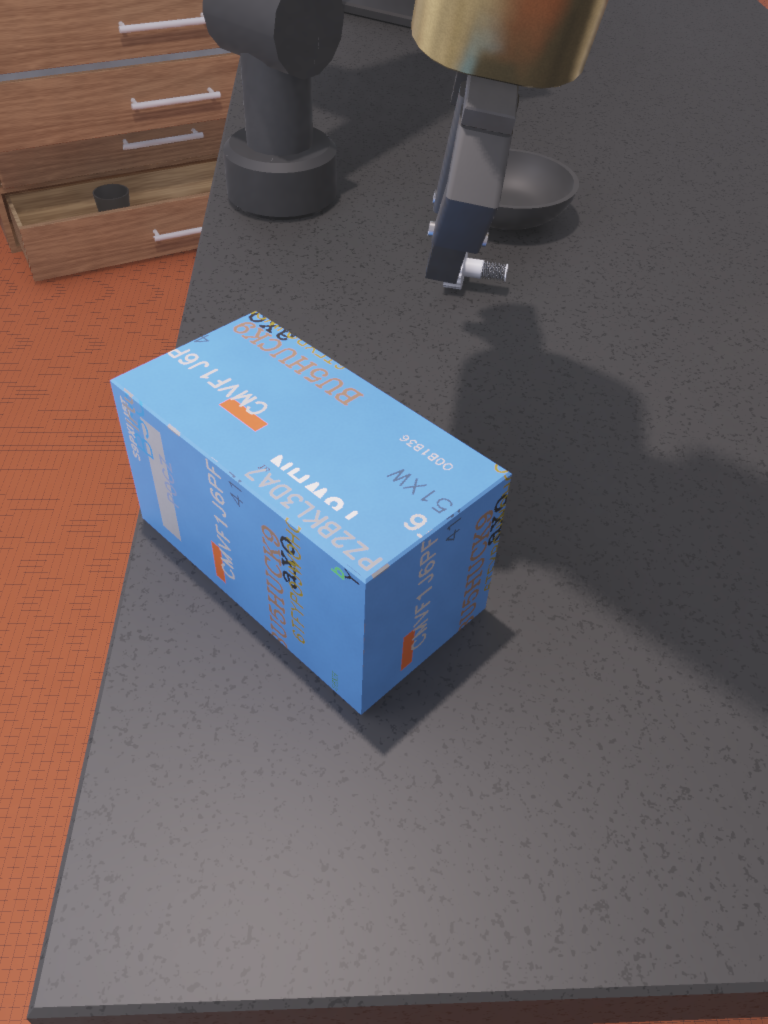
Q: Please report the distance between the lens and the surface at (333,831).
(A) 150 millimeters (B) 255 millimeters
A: B
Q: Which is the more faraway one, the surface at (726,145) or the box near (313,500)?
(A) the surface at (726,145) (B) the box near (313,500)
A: A
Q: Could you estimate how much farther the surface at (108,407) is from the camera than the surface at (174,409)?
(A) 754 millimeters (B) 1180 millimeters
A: B
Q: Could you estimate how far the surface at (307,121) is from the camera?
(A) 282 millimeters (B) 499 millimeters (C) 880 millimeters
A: B
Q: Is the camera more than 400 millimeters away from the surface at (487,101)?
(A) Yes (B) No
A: B
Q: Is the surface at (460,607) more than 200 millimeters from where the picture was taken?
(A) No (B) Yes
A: B
